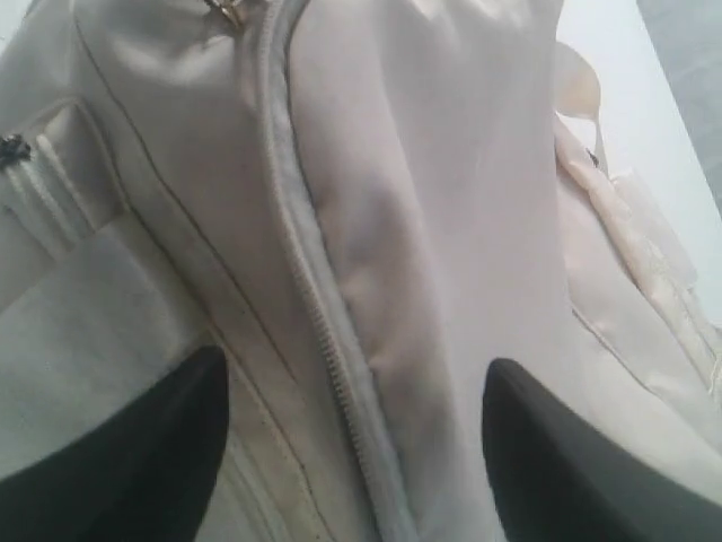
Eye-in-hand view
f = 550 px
the zipper at x=316, y=304 depth estimate (cm): 12.2
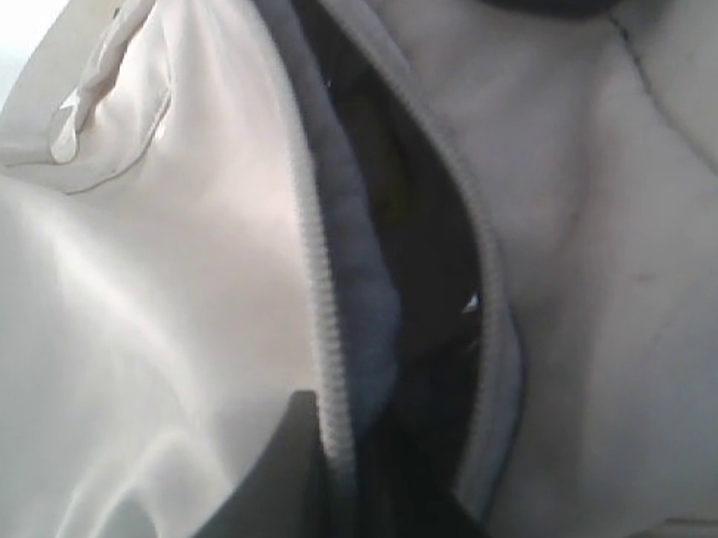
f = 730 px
point x=534, y=340 depth estimate (cm): 11.1
